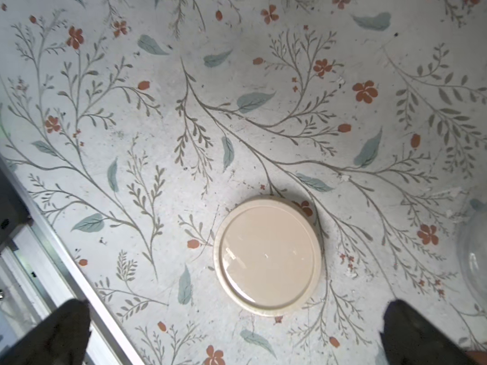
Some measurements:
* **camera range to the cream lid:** 0.221 m
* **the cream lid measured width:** 0.077 m
